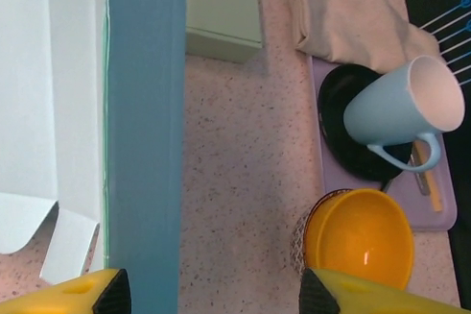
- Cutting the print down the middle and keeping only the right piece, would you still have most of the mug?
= yes
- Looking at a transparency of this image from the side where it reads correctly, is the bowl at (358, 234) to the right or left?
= right
